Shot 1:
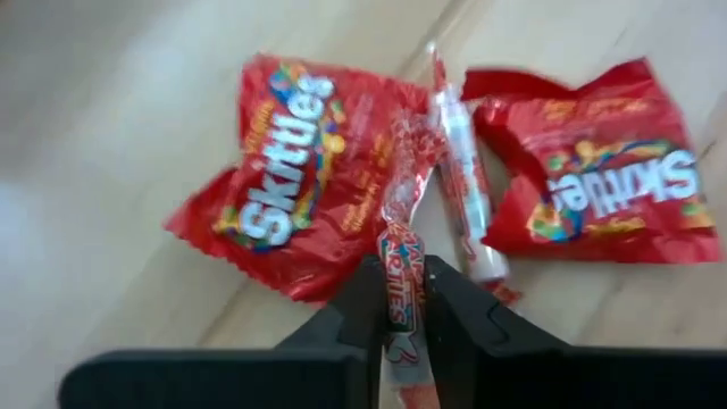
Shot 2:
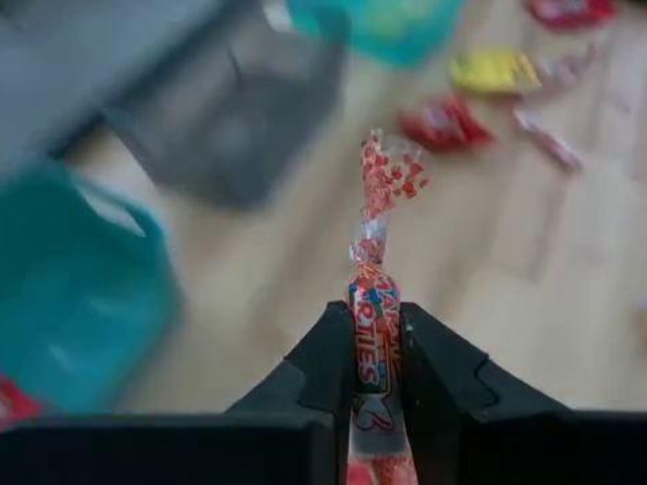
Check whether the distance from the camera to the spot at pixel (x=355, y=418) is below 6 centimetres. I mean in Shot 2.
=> no
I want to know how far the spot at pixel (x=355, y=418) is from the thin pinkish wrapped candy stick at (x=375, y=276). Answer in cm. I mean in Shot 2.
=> Going straight from the spot at pixel (x=355, y=418) to the thin pinkish wrapped candy stick at (x=375, y=276) covers 3 centimetres.
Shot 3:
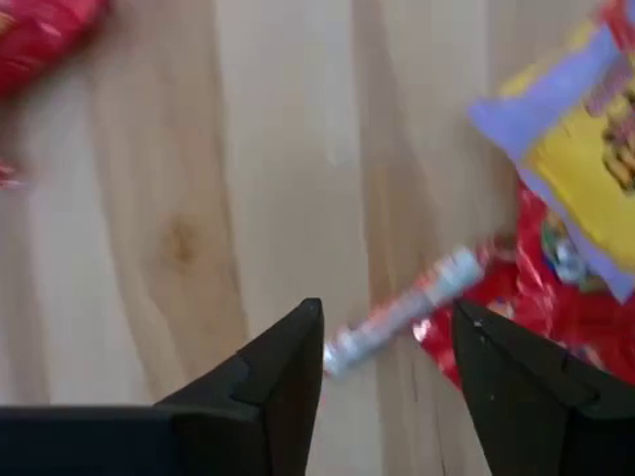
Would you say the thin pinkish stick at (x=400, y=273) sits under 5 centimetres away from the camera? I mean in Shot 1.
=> no
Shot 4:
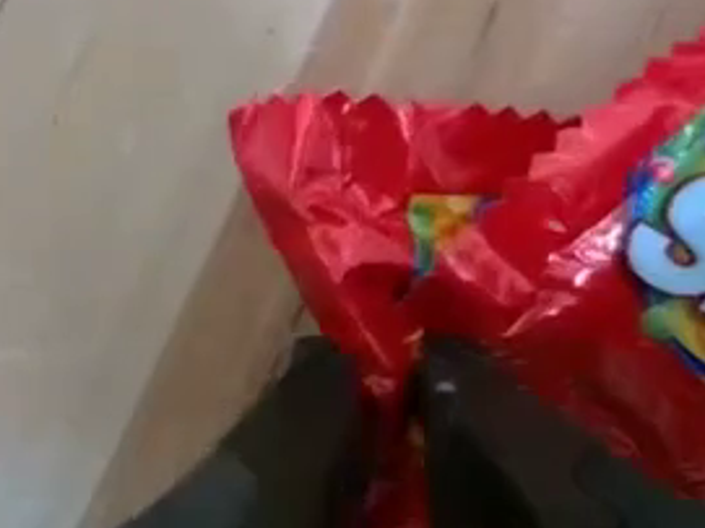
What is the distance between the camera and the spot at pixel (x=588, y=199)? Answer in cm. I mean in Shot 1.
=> The z-distance from the camera to the spot at pixel (x=588, y=199) is 11 centimetres.
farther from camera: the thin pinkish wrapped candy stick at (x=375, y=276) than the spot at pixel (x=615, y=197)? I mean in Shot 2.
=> no
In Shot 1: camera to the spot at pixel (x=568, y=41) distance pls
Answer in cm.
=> The spot at pixel (x=568, y=41) lies at roughly 13 centimetres from the camera.
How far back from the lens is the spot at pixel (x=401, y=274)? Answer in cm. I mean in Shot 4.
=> The depth of the spot at pixel (x=401, y=274) is 9 centimetres.
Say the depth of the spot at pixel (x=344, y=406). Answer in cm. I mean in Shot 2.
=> From the lens, the spot at pixel (x=344, y=406) is about 8 centimetres away.
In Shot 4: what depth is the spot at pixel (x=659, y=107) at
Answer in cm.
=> The distance from the camera to the spot at pixel (x=659, y=107) is 9 centimetres.
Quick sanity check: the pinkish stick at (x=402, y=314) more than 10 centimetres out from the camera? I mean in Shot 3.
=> yes
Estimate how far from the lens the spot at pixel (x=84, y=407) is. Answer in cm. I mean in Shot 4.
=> Relative to the camera, the spot at pixel (x=84, y=407) sits at a depth of 10 centimetres.
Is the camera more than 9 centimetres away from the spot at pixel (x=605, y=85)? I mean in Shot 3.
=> yes
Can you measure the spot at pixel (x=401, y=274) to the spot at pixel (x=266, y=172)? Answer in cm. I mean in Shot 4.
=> A string stretched from the spot at pixel (x=401, y=274) to the spot at pixel (x=266, y=172) would measure 2 centimetres.
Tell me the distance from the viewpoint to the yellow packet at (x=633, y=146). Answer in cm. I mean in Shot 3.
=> Measured from the camera, the yellow packet at (x=633, y=146) is 13 centimetres away.
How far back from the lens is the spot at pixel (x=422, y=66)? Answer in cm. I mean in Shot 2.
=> Seen from the camera, the spot at pixel (x=422, y=66) lies at a depth of 46 centimetres.
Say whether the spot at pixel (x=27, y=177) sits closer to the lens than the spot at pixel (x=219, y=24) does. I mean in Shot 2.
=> yes
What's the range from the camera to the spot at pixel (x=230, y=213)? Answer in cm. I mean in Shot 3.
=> Measured from the camera, the spot at pixel (x=230, y=213) is 15 centimetres away.
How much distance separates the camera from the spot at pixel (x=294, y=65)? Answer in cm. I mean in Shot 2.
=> The camera sees the spot at pixel (x=294, y=65) at a depth of 45 centimetres.
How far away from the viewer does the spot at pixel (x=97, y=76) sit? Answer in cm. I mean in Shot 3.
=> The scene depth at the spot at pixel (x=97, y=76) is 14 centimetres.
